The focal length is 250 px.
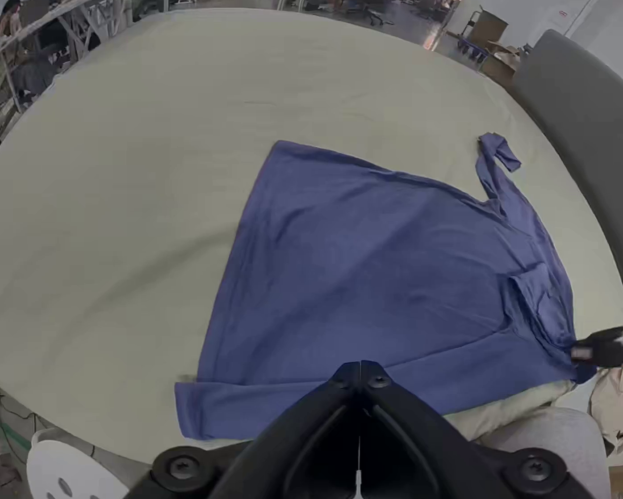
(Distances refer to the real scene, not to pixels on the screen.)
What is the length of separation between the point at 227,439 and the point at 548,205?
78.4 centimetres

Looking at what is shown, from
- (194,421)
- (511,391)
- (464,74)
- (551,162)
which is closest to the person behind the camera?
(194,421)

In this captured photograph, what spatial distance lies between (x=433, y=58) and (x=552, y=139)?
2.168 feet

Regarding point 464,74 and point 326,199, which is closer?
point 326,199

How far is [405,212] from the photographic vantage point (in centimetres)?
33.6

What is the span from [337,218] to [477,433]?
327mm

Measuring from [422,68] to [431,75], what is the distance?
0.155 ft

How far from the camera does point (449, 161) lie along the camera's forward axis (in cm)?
42.0

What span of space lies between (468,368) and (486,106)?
2.939ft

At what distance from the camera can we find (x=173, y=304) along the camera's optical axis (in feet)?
0.769

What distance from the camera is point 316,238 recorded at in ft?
0.964

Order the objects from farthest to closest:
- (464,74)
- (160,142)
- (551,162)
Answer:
(464,74), (551,162), (160,142)

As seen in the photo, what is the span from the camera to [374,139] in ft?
1.329

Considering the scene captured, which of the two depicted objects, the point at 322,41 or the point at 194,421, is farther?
the point at 322,41

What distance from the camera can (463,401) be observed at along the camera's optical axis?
223 millimetres

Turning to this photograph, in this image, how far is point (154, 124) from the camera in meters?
0.351

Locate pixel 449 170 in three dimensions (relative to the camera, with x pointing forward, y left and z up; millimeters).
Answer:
(405, -249, 148)

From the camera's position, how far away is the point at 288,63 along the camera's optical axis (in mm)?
510

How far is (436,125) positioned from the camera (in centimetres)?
48.1

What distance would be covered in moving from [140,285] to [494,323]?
438 mm

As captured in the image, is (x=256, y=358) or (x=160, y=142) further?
(x=160, y=142)

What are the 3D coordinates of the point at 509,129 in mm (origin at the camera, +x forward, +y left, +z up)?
(613, -646, 417)

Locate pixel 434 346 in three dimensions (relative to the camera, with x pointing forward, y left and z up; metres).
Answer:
(0.252, -0.136, -0.112)
